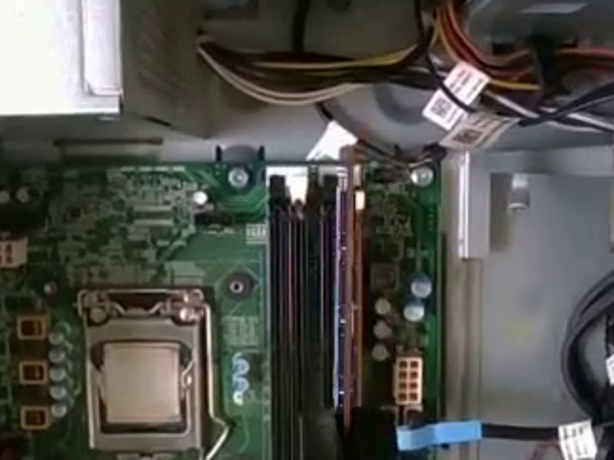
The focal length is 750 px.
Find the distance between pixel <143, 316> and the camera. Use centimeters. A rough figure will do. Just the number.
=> 30
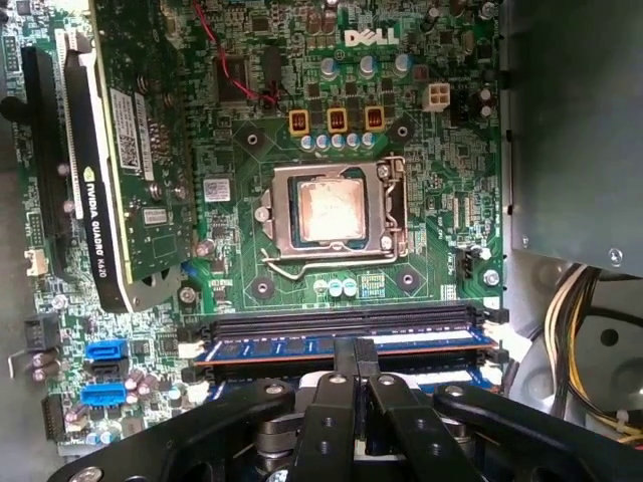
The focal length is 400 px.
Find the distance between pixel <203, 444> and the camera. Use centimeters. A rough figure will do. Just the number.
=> 9
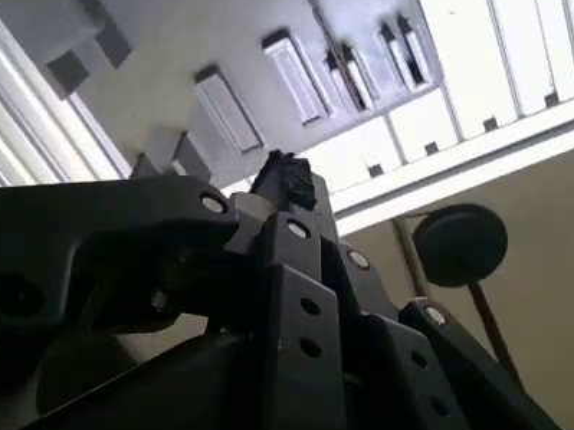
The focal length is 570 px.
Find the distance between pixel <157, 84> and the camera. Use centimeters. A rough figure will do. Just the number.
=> 35
